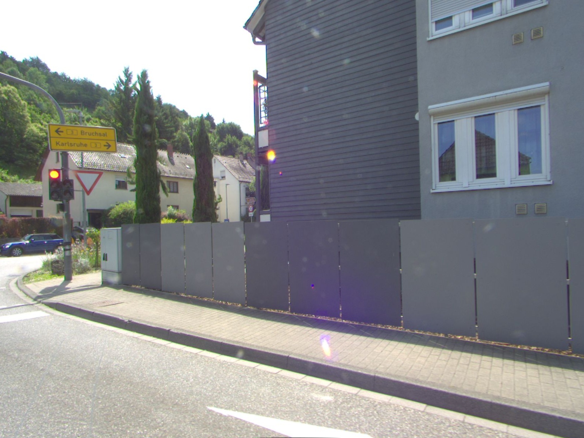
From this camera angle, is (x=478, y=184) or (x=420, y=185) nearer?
(x=478, y=184)

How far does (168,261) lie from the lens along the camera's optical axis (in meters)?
7.66

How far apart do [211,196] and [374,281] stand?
8.52 m

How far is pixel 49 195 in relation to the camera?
3972cm

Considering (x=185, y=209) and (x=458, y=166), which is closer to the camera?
(x=458, y=166)

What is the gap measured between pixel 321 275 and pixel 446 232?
187 cm

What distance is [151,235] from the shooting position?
8.06m

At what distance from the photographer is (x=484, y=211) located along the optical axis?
5979 mm

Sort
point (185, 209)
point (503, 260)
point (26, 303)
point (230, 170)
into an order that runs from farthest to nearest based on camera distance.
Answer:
point (230, 170), point (185, 209), point (26, 303), point (503, 260)

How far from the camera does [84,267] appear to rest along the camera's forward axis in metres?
12.0

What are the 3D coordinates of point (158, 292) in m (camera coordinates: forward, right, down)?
(7.73, -2.88, 1.52)

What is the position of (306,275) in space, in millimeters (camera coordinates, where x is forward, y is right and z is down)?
(5577, 224, 853)

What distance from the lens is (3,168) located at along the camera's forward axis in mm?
57862

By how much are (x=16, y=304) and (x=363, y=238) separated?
7065 millimetres

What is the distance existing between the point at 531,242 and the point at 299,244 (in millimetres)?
3052

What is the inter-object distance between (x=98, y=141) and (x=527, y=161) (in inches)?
436

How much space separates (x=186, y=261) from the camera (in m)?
7.25

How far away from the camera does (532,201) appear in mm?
5615

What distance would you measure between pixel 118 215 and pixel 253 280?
31.3 meters

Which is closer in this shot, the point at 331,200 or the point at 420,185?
the point at 420,185

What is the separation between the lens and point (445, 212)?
248 inches

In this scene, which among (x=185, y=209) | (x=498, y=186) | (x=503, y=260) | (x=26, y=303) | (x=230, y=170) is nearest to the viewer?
(x=503, y=260)

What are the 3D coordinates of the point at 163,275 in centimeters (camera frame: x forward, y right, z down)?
(778, -279, 118)
